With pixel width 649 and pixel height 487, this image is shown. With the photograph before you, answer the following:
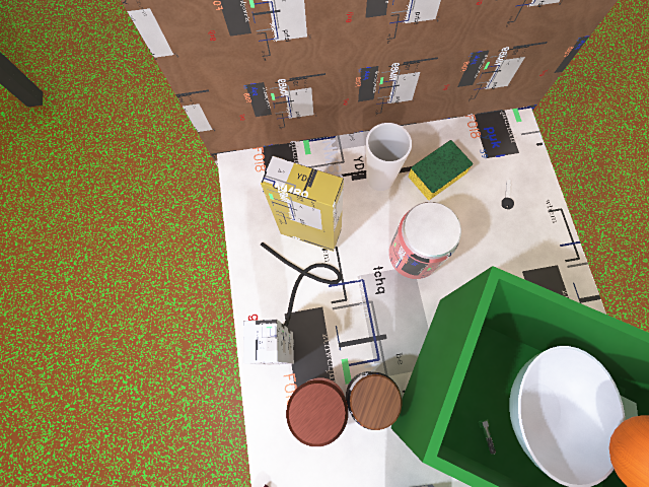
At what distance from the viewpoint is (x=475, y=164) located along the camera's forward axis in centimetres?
69.2

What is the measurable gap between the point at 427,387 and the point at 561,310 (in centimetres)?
16.7

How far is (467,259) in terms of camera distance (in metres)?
0.644

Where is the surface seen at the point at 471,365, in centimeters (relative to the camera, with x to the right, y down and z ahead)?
(21.5, 17.9, 59.5)

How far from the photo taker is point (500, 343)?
1.977 feet

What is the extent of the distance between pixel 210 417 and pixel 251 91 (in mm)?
1054

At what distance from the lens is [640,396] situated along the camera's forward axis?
1.790 feet

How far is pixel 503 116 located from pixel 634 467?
0.557m

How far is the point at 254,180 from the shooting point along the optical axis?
693mm

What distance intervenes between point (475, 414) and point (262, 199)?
460 mm

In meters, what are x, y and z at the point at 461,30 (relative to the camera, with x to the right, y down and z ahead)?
(0.177, -0.274, 0.523)

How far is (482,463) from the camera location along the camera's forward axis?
55.7 centimetres

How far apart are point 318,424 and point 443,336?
0.182 meters

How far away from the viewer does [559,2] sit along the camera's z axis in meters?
0.502

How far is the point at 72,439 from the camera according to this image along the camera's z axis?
1268mm

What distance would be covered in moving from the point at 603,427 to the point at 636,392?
162 mm

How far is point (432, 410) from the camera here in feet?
1.332

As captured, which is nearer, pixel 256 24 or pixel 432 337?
pixel 256 24

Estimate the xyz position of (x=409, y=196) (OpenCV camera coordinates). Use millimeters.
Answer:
(141, -78, 678)
